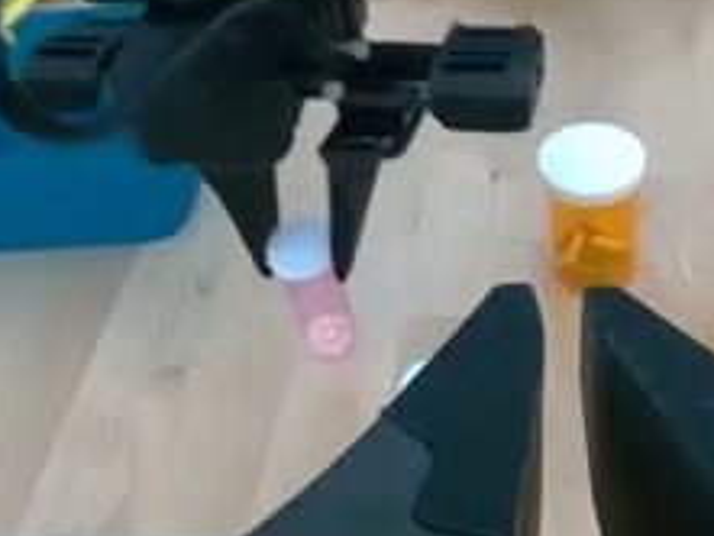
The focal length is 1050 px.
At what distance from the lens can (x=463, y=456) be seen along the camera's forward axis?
0.071 meters

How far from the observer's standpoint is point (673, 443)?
2.85 inches

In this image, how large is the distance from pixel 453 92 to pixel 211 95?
0.254ft

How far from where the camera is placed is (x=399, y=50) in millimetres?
358

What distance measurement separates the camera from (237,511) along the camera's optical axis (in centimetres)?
42.5

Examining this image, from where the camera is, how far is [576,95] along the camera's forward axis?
55.8 cm

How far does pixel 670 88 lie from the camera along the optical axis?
1.801 ft

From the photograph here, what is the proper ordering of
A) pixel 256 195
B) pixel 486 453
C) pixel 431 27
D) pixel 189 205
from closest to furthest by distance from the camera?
pixel 486 453
pixel 256 195
pixel 189 205
pixel 431 27

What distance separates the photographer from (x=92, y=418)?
470 mm

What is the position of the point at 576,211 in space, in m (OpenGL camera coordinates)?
(0.092, 0.024, -0.431)

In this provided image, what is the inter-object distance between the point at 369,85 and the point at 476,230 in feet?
0.541

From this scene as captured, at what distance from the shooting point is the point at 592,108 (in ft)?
1.805

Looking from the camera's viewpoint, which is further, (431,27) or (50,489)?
(431,27)

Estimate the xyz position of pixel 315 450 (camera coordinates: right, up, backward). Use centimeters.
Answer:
(-1.6, -7.3, -43.8)

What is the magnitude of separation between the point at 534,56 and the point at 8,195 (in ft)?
0.955

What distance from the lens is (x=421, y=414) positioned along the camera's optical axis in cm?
7.7

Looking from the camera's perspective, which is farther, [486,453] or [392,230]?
[392,230]

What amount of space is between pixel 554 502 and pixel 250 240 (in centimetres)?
15.2

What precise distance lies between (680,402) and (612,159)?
1.194ft

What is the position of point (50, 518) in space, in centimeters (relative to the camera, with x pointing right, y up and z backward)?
(-11.9, -9.7, -44.0)

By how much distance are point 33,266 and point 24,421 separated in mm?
96

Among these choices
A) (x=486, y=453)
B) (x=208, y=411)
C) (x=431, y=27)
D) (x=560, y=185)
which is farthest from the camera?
(x=431, y=27)

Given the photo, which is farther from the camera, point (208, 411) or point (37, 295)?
point (37, 295)
